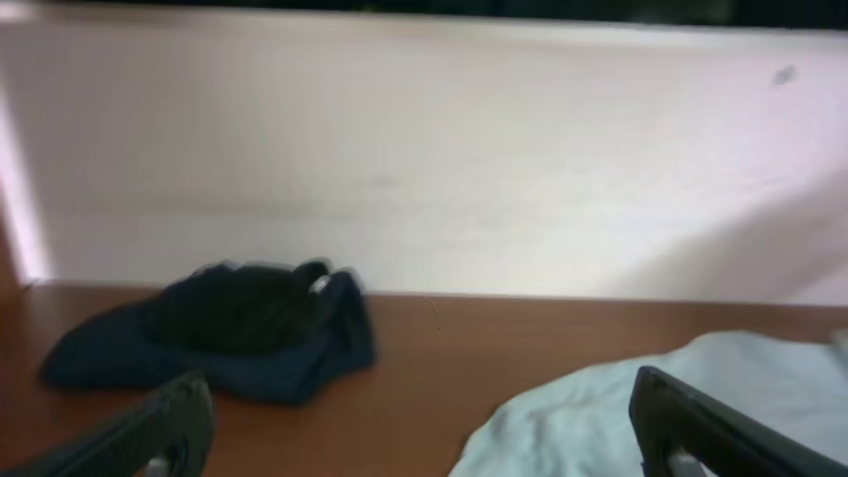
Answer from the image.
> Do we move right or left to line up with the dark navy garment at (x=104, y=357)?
Left, judging by the image.
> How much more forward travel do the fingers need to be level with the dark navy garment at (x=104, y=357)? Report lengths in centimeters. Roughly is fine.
24 centimeters in the pointing direction.
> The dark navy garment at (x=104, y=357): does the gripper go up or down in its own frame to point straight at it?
You'd move down.
